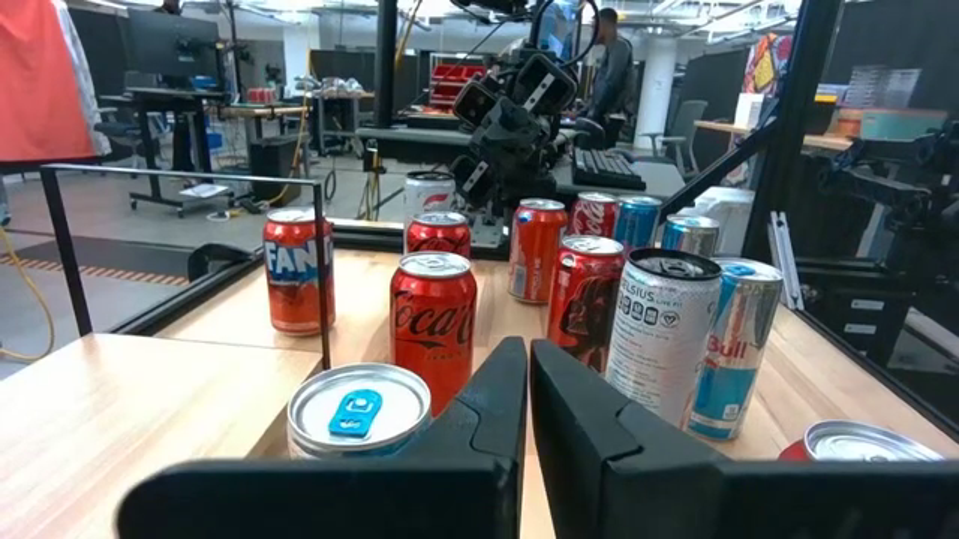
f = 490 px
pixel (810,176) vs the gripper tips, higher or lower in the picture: higher
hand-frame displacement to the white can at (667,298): right 9 centimetres, down 5 centimetres, forward 15 centimetres
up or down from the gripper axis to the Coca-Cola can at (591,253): down
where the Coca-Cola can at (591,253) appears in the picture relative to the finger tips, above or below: above
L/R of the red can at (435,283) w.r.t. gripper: left
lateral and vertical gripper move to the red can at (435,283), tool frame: left 4 centimetres, down 7 centimetres
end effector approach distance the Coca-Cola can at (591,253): 30 centimetres
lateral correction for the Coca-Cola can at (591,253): right 8 centimetres
